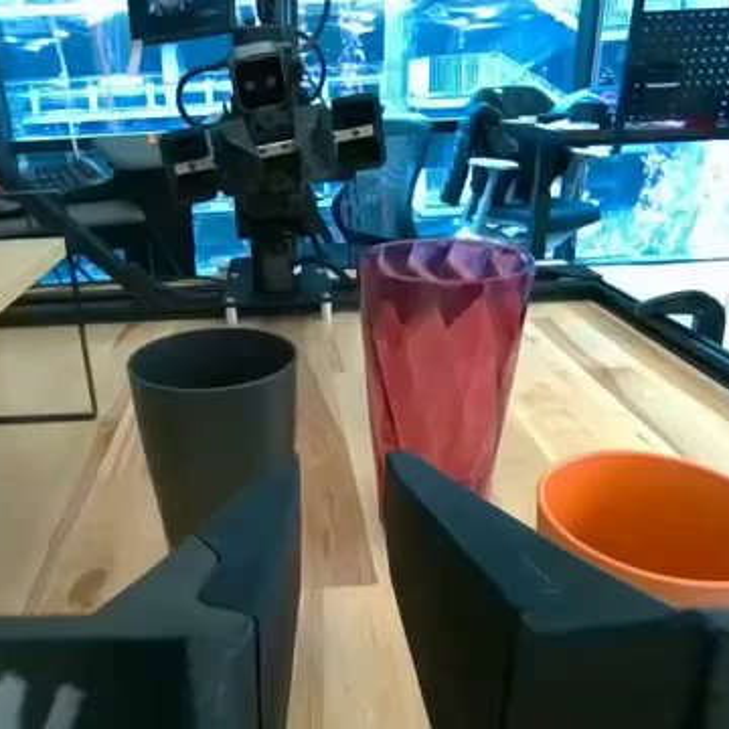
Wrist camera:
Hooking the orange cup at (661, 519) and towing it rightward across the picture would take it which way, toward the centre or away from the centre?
away from the centre

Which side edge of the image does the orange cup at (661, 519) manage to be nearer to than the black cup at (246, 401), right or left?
right

